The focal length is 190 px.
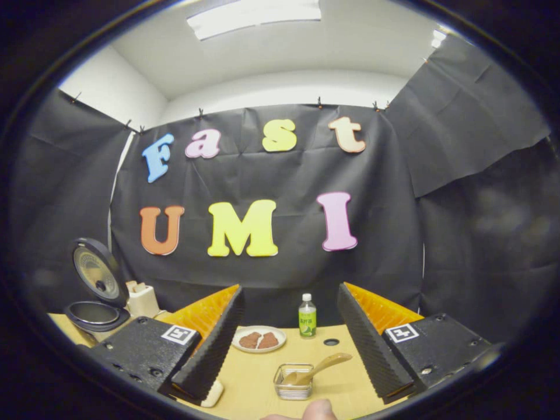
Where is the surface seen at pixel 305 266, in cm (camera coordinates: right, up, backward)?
(11.4, -28.8, -79.1)

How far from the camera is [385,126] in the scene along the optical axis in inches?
37.19

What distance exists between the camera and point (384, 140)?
0.924m

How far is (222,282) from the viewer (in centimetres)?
79.3

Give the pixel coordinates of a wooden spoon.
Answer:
(322, 366)

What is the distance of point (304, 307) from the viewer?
54.6cm

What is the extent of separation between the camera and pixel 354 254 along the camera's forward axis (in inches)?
31.45

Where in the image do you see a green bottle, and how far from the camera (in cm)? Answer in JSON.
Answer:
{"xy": [307, 315], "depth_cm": 52.6}

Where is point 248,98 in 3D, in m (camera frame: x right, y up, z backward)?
(-0.319, 1.234, -1.501)

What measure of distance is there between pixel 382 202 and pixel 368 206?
0.286 ft

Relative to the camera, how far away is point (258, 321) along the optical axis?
0.732 metres

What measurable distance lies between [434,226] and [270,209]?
2.700ft

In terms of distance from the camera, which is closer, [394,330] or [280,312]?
[394,330]

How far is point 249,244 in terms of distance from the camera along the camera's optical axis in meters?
0.850

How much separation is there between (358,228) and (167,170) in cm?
110.4

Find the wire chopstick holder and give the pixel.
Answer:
[292,389]

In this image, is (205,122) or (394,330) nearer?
(394,330)

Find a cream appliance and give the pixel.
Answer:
(142, 299)

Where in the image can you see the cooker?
(92, 315)

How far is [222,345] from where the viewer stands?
7.7cm

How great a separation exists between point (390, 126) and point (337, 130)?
39.1 cm
